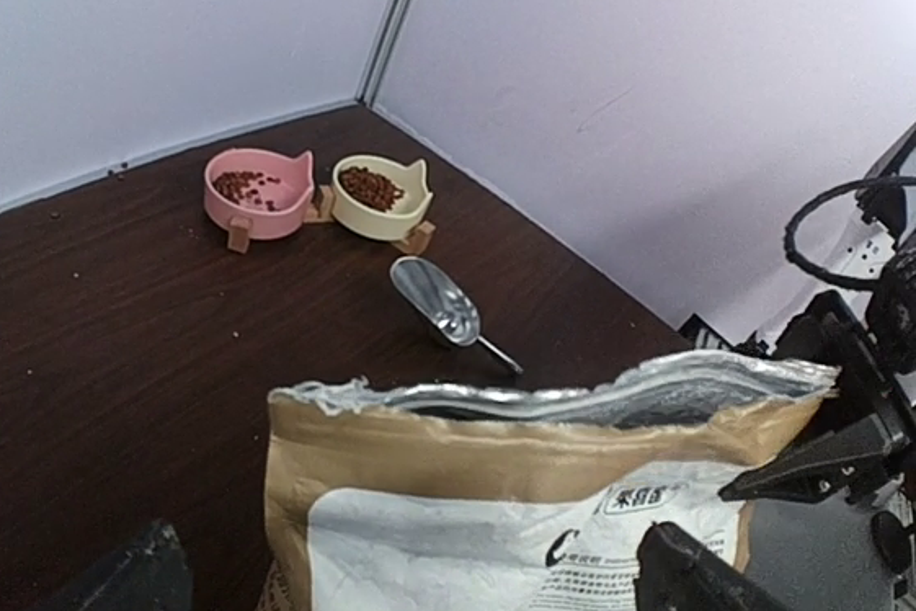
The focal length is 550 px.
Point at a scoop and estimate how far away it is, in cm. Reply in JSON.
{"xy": [423, 285], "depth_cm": 57.9}
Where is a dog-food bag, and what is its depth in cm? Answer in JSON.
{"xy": [446, 517], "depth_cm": 13.9}
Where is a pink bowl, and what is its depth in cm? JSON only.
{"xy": [297, 187], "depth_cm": 64.6}
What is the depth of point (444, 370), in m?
0.567
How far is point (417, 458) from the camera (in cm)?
13.5
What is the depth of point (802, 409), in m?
0.190
